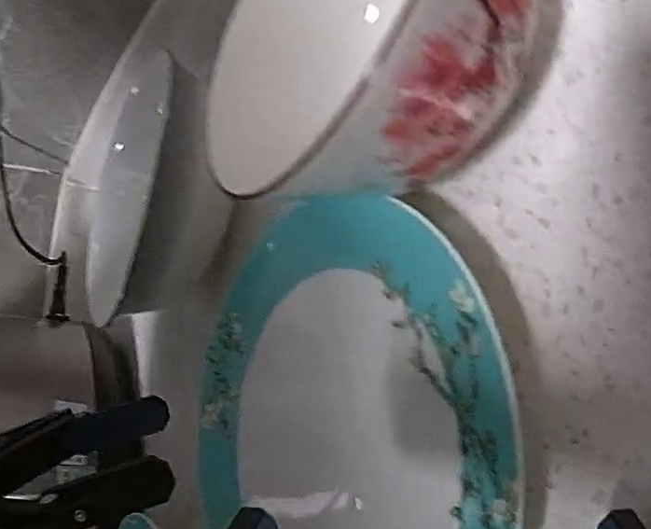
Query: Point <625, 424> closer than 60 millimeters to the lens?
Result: nope
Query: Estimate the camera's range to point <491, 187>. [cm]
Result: roughly 14.8 centimeters
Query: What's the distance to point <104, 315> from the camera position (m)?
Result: roughly 0.279 meters
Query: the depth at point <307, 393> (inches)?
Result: roughly 8.0 inches
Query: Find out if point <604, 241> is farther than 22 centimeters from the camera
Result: nope
